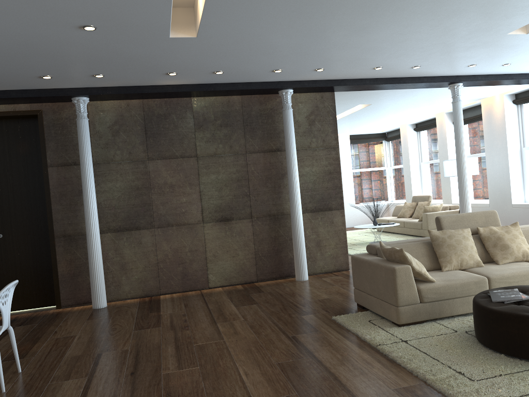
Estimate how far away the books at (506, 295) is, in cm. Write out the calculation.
Endpoints: (491, 297), (527, 295)
True size ≈ 30.0 cm
Apparent size = √((527 − 491)² + (297 − 295)²) = 36 px
Focal length ≈ 460 px
Depth = focal length × true size / apparent size = 460 × 30.0 / 36 = 383.3 cm
